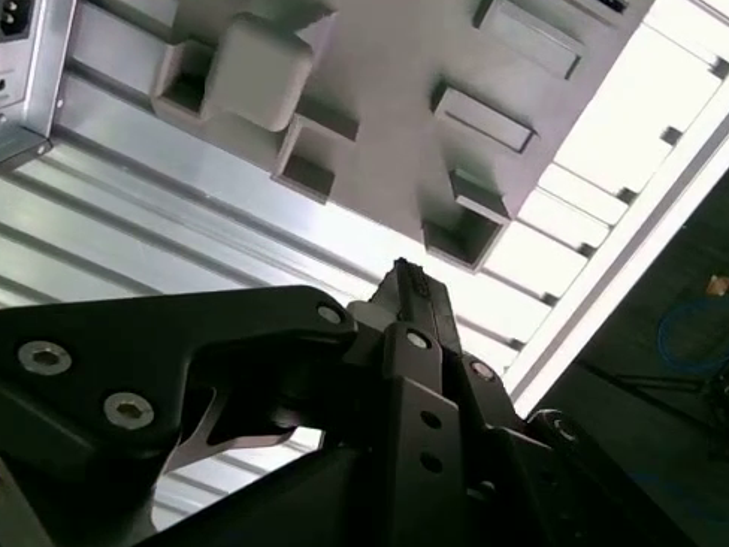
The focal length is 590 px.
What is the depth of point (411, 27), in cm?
30.3
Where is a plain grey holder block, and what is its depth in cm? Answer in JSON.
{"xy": [466, 241], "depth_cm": 35.1}
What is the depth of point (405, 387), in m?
0.101
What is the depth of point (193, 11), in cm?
30.3
